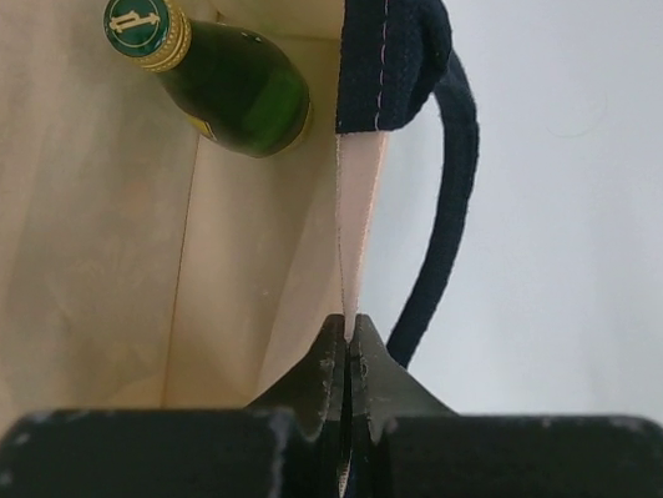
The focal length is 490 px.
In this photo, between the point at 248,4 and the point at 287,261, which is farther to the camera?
the point at 287,261

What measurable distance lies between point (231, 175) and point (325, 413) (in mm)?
305

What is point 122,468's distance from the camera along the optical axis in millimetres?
32

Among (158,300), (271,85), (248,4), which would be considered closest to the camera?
(271,85)

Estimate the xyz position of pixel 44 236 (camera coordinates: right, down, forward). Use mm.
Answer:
(-142, -6, 247)

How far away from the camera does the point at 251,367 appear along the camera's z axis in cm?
37.5

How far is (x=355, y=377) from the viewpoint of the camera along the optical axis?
3.74 inches

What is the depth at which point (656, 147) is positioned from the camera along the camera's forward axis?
1.062 feet

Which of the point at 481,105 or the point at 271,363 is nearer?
the point at 481,105

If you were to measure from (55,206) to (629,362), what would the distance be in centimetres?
38.0

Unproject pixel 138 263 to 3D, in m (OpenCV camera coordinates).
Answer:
(-0.130, 0.010, 0.335)

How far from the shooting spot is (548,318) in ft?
1.132

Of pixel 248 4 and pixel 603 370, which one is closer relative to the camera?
pixel 248 4

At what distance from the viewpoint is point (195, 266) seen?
373 millimetres

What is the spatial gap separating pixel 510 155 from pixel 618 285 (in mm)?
121

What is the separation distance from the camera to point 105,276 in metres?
0.305

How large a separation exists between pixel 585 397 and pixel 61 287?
1.163 feet

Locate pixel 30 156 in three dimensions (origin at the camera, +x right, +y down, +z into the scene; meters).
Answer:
(-0.133, -0.041, 0.222)

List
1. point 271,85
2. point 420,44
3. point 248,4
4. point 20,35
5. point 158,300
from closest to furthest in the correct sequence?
point 420,44, point 20,35, point 271,85, point 248,4, point 158,300

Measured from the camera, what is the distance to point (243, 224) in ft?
1.194

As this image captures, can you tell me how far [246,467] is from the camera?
0.105ft

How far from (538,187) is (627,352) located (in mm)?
136

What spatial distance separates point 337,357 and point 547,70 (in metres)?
0.305
